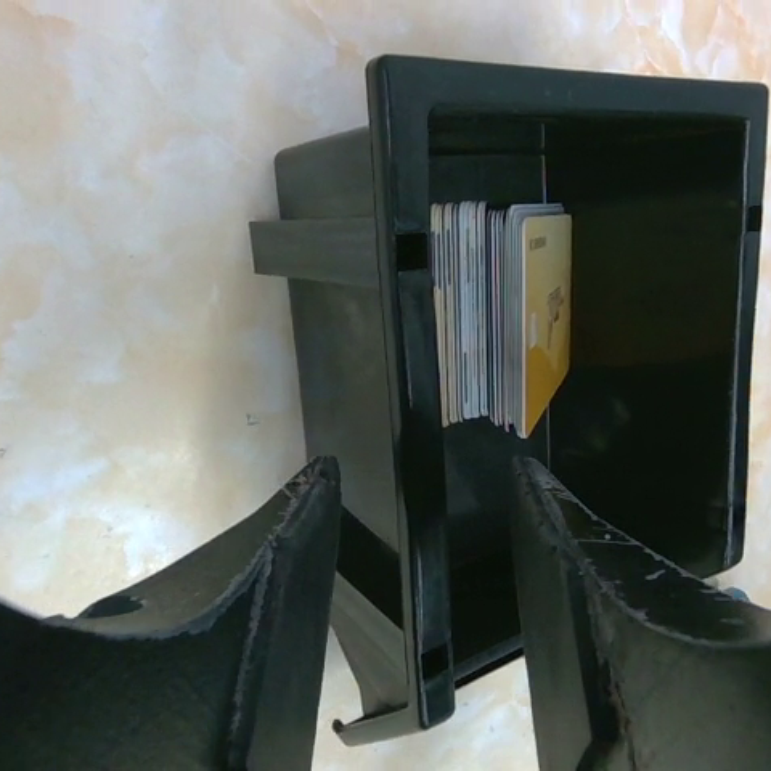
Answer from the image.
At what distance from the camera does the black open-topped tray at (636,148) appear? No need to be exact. 0.20 m or so.
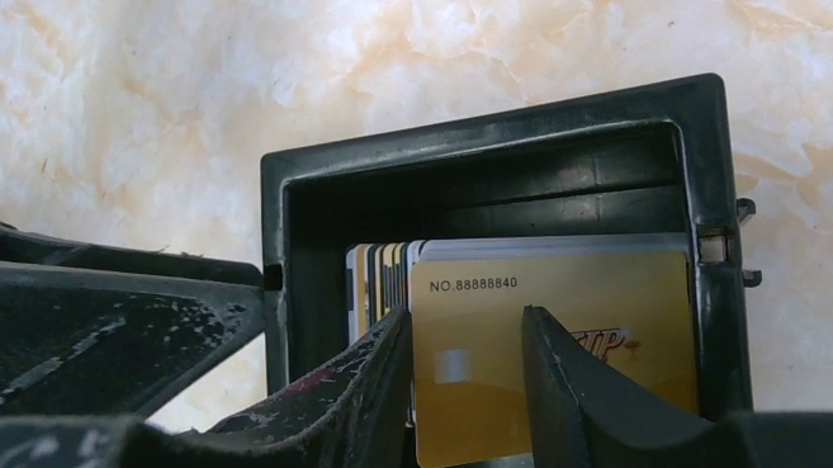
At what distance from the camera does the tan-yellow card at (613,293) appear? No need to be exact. 0.14 m or so.
